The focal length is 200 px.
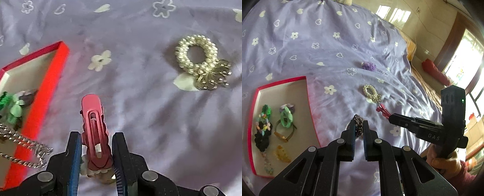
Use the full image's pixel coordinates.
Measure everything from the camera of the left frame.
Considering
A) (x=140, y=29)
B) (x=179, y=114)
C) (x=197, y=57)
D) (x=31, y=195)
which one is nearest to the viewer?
(x=31, y=195)

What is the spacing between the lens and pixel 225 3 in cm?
27.1

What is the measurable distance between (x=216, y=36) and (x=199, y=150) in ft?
0.526

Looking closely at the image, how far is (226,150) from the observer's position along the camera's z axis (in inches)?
6.60

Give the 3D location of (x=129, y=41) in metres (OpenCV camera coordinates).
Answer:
(0.015, -0.090, 0.316)

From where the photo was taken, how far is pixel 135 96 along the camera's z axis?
255 mm

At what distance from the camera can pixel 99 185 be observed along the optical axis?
19.1 cm

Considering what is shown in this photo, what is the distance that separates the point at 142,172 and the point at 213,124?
0.133m

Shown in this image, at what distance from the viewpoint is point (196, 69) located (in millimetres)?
234

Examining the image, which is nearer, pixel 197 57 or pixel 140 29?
pixel 197 57

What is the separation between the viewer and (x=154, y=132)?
21.5 cm

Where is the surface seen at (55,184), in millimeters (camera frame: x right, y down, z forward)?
(-26, 37, 77)

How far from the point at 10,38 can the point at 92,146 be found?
1.801 ft

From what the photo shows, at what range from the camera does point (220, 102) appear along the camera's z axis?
201mm

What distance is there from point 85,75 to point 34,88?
0.361ft

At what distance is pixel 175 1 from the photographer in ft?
1.035

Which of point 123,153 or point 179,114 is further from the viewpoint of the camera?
point 179,114
